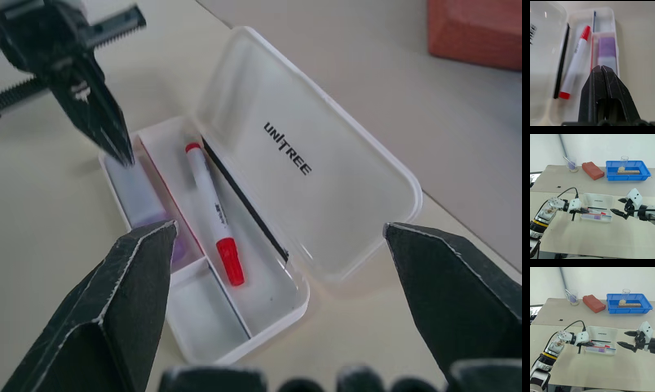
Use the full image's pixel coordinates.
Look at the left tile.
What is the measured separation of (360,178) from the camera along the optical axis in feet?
0.621

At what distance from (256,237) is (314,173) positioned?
0.064 metres

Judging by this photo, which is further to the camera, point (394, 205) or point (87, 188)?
point (87, 188)

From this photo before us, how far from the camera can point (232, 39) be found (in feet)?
0.844

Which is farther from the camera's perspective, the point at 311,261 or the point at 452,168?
the point at 452,168

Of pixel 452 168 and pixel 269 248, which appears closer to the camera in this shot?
pixel 269 248

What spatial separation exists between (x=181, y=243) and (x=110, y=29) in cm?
15.1

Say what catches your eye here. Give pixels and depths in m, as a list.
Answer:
- red marker (210, 214): 0.235 m
- open pencil case (269, 245): 0.232 m

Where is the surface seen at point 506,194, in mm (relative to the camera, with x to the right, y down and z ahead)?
(210, -1, 273)

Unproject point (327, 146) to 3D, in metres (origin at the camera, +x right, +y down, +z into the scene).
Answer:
(0.043, -0.031, 0.204)

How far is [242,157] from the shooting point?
25.7cm

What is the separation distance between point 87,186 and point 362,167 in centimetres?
21.4

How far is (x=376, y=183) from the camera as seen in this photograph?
18.3cm

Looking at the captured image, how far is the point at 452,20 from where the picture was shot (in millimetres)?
352

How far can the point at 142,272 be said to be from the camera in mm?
73

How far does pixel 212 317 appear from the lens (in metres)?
0.203

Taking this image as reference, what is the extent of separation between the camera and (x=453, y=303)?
0.072m

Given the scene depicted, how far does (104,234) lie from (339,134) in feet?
0.595
